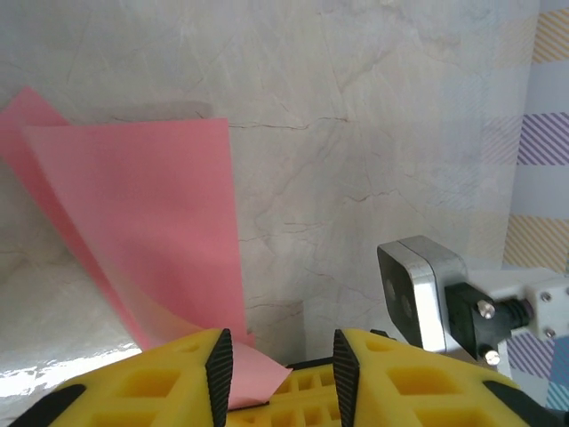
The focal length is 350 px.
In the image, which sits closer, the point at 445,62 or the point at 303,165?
the point at 303,165

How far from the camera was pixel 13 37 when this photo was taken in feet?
0.306

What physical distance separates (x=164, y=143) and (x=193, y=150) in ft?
0.041

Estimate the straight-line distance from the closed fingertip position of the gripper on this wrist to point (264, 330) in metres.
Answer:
0.088

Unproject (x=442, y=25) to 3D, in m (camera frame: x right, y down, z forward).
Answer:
(0.136, -0.158, 0.289)

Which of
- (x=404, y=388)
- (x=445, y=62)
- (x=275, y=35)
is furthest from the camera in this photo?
(x=445, y=62)

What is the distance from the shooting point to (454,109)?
33.1 centimetres

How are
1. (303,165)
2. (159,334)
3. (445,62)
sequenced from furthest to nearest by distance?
1. (445,62)
2. (303,165)
3. (159,334)

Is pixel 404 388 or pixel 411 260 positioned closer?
pixel 404 388

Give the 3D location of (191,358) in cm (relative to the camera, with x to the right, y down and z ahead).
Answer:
(-1.8, 3.0, 7.2)

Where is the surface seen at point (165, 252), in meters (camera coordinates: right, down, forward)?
(-0.043, 0.014, 0.133)

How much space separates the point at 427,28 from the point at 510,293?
0.227 meters

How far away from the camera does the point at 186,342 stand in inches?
3.16

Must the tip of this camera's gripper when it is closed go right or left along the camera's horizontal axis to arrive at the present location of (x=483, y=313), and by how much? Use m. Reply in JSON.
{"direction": "right", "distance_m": 0.069}

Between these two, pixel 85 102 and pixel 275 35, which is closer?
pixel 85 102

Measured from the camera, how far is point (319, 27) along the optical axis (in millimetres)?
180

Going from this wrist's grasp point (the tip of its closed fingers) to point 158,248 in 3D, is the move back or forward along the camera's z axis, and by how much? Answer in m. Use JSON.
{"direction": "forward", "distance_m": 0.038}

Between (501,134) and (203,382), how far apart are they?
52.8 centimetres

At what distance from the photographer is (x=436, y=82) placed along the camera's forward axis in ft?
0.962

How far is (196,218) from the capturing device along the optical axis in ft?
0.462

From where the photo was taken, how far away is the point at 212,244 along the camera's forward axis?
5.81 inches

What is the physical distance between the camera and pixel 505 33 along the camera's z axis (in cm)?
42.4

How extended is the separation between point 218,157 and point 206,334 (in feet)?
0.265

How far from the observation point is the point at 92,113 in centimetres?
10.9

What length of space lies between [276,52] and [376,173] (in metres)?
0.113

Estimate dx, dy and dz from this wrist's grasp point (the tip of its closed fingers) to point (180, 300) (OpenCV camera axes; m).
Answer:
(-0.041, -0.001, 0.047)

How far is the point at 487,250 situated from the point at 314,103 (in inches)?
16.22
